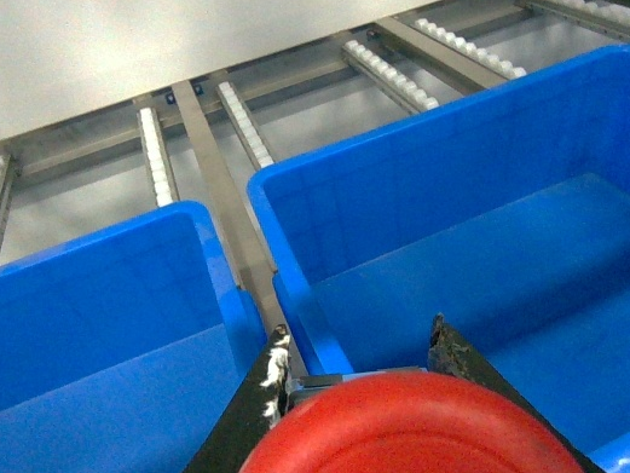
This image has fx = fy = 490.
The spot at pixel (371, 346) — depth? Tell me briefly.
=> Relative to the camera, the spot at pixel (371, 346) sits at a depth of 18.5 inches.
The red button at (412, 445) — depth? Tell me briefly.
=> Relative to the camera, the red button at (412, 445) sits at a depth of 2.5 inches.
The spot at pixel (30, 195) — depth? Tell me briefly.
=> Relative to the camera, the spot at pixel (30, 195) sits at a depth of 38.4 inches.
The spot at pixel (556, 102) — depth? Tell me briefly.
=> Relative to the camera, the spot at pixel (556, 102) sits at a depth of 19.7 inches.
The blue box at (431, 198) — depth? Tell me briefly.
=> Relative to the camera, the blue box at (431, 198) sits at a depth of 20.4 inches.
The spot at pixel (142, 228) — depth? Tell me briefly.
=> Relative to the camera, the spot at pixel (142, 228) sits at a depth of 16.2 inches.
